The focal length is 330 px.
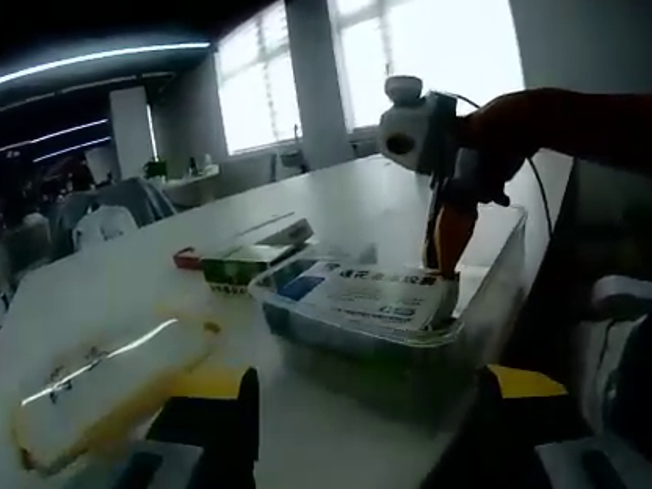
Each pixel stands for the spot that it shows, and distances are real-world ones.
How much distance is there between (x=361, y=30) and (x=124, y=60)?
3.71 metres

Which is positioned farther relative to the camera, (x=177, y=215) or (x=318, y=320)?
(x=177, y=215)

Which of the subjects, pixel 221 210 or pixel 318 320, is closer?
pixel 318 320

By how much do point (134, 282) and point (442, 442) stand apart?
543 millimetres

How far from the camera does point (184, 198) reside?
3147mm

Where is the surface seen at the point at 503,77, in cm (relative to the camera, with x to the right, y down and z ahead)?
(125.9, -120.8, 192.7)

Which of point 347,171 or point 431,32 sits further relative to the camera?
point 431,32

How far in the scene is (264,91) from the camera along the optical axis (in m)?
3.73

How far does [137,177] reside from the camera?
1273mm

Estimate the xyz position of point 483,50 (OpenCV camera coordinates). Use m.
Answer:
(1.125, -1.431, 1.943)

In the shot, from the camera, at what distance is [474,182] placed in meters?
0.22

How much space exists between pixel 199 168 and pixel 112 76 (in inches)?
110.67

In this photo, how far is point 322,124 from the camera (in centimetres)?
318.8

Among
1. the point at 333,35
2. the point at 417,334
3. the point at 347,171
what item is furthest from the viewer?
the point at 333,35

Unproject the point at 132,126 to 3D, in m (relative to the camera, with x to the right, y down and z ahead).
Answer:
(-3.544, -1.969, 4.931)

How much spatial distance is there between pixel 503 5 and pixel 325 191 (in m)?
2.10

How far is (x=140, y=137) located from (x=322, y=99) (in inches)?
154.86

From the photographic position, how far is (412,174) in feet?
3.28

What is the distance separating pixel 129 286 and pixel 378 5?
2940 millimetres

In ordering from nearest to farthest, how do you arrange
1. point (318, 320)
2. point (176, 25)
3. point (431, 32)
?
1. point (318, 320)
2. point (431, 32)
3. point (176, 25)

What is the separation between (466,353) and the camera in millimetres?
222

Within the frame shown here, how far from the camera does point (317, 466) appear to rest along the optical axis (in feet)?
0.52

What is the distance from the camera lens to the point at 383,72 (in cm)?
260.5
